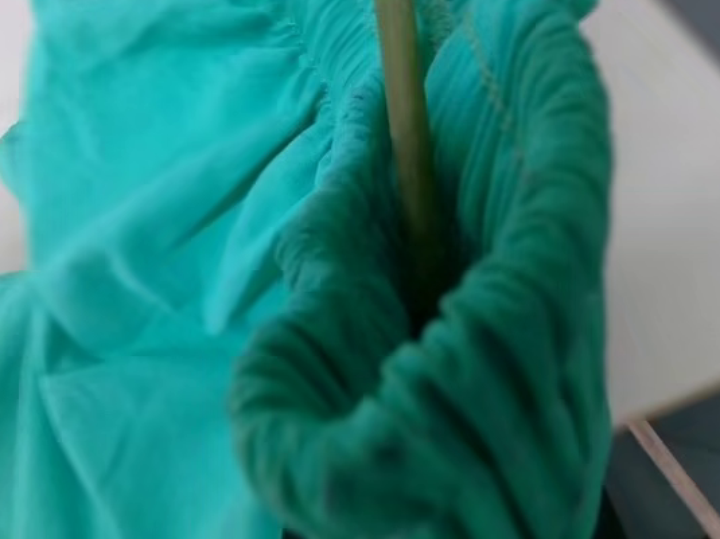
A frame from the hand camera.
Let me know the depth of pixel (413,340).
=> about 8.2 cm
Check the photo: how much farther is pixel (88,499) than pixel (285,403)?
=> about 8.9 cm
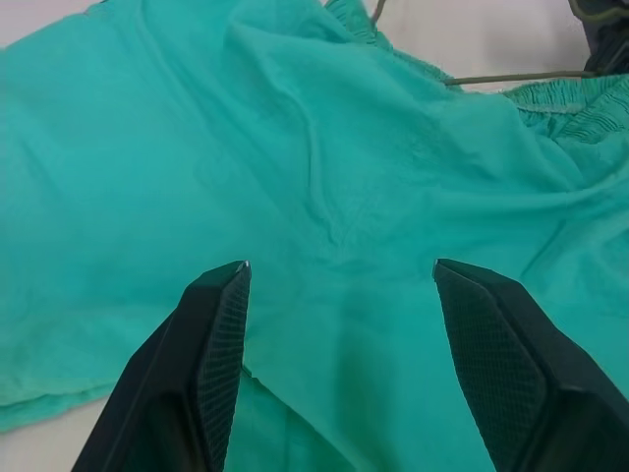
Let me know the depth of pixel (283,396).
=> about 13.9 cm
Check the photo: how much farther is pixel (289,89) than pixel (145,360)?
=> about 13.9 cm
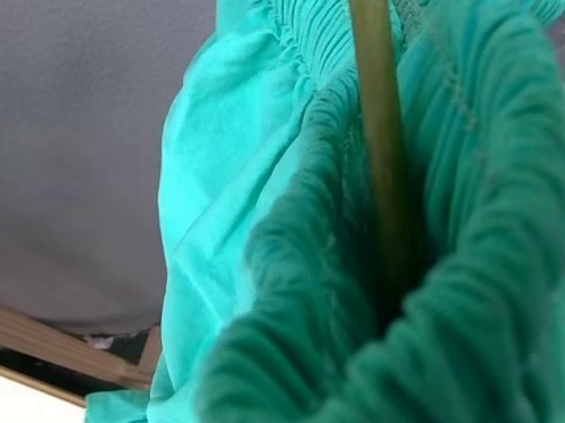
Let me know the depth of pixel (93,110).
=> about 48.9 cm
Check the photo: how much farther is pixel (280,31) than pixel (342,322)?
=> about 8.7 cm
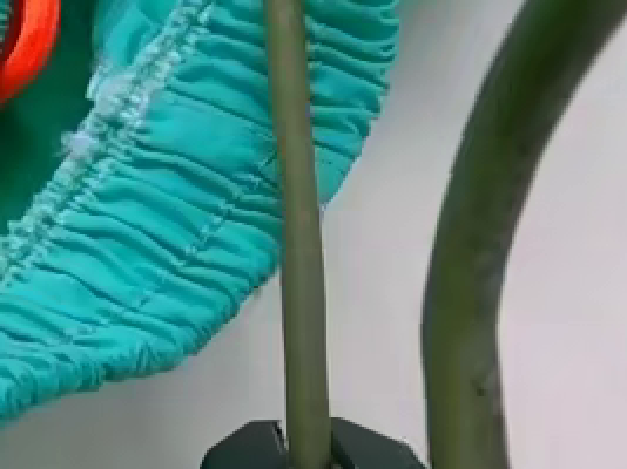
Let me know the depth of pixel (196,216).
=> about 10.1 cm
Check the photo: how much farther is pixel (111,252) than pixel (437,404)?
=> about 3.9 cm
